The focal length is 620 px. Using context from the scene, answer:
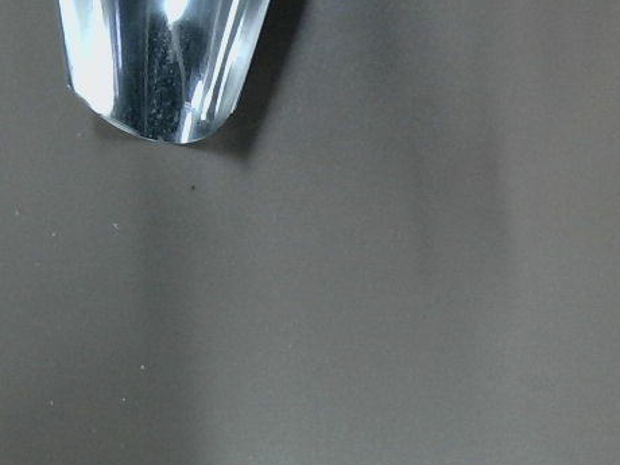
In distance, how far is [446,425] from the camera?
0.291 metres

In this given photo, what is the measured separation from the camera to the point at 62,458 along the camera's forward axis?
28.4 cm

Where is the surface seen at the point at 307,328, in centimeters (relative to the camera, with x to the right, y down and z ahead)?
(-0.1, 4.5, 28.8)

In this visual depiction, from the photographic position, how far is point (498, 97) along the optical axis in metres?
0.293

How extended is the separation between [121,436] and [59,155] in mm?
133

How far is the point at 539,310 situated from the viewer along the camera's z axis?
29.4 cm

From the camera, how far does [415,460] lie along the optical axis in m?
0.290

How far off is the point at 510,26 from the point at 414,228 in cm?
10.3

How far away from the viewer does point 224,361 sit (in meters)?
0.287

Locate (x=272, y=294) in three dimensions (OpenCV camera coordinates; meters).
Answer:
(-0.017, 0.028, 0.281)

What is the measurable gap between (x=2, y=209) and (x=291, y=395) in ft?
0.523

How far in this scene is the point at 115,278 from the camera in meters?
0.286

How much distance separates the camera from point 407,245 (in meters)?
0.289

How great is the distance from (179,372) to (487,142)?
178mm
